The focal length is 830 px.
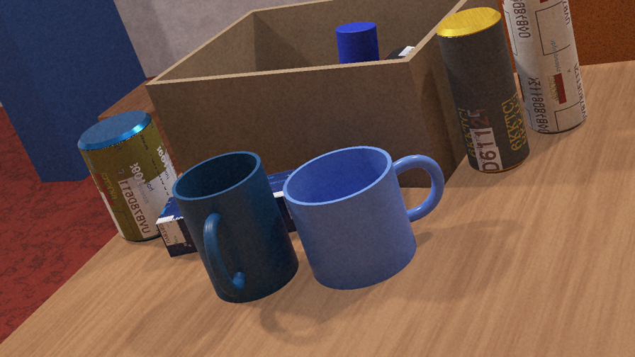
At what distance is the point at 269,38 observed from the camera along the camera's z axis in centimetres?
97.5

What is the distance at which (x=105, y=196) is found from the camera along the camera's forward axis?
0.784 meters

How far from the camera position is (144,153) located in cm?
76.5

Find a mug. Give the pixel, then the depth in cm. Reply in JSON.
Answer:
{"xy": [359, 221], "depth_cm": 59.7}

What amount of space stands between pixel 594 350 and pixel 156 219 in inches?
17.26

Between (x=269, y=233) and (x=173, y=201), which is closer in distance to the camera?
(x=269, y=233)

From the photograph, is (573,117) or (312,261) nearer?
(312,261)

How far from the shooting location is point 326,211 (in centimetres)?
59.3

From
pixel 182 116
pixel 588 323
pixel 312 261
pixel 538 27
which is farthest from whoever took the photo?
pixel 182 116

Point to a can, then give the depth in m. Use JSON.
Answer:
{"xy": [484, 89], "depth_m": 0.671}

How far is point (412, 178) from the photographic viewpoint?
72.8 cm

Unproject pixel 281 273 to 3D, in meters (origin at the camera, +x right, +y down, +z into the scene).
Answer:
(-0.029, 0.075, 0.652)

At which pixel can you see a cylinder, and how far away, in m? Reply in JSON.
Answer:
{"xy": [357, 42], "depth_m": 0.794}

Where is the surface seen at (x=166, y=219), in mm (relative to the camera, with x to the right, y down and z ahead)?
(-135, 37, 739)

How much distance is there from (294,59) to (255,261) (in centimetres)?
39.4

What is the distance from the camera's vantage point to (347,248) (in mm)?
606

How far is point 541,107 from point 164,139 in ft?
6.398

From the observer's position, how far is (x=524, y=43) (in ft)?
2.315

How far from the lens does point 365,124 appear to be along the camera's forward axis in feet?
2.369

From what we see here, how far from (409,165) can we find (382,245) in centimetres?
6.7
